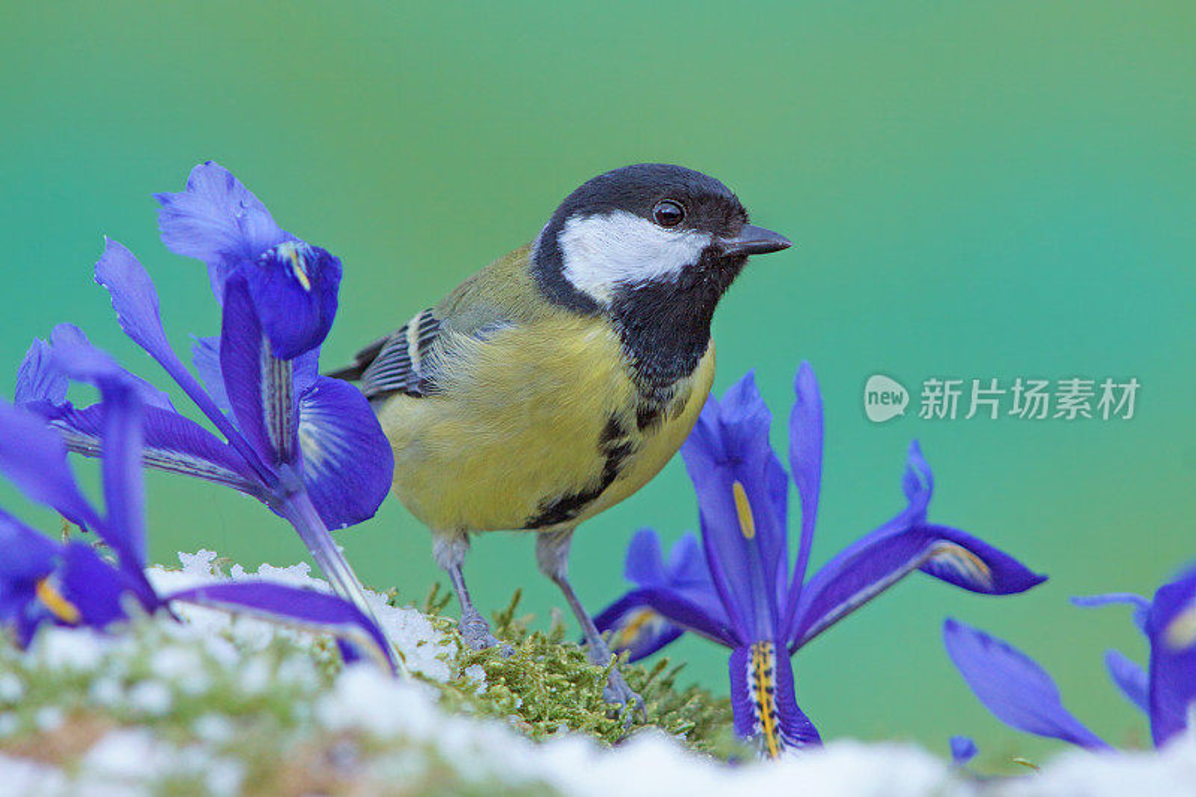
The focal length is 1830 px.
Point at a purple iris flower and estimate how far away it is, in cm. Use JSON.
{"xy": [241, 374], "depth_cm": 23.8}
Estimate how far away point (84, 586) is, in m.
0.20
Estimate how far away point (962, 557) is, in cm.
26.1
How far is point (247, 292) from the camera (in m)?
0.23
